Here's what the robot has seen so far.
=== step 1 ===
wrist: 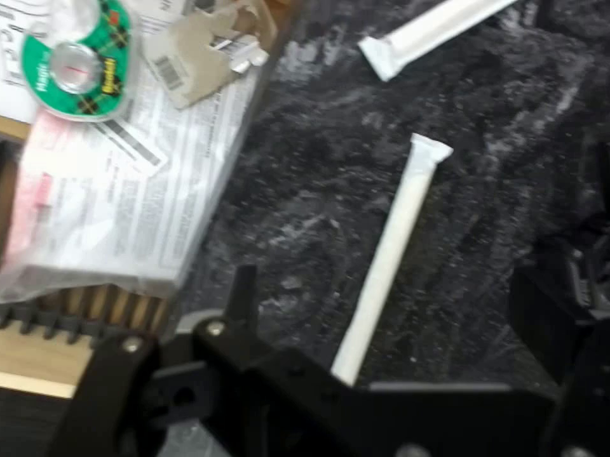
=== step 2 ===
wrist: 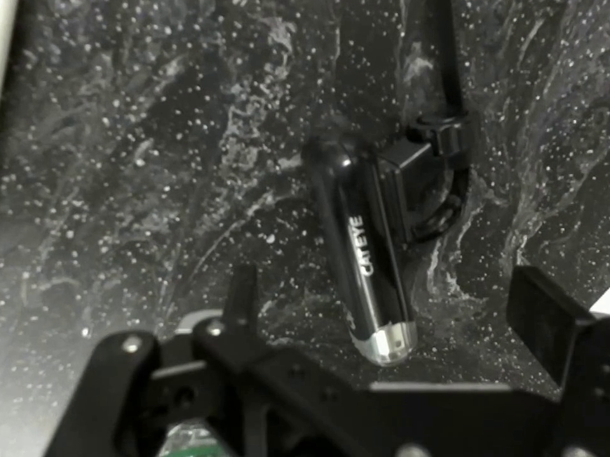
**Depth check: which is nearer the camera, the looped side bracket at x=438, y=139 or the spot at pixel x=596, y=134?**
the looped side bracket at x=438, y=139

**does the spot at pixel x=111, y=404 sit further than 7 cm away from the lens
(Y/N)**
Y

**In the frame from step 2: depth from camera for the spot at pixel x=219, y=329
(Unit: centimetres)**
approximately 11.4 cm

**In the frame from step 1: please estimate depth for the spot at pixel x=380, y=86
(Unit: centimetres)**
approximately 25.4 cm

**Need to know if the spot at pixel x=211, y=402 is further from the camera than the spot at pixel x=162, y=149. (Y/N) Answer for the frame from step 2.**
N

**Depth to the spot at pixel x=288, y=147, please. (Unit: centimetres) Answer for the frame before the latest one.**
approximately 25.4 cm

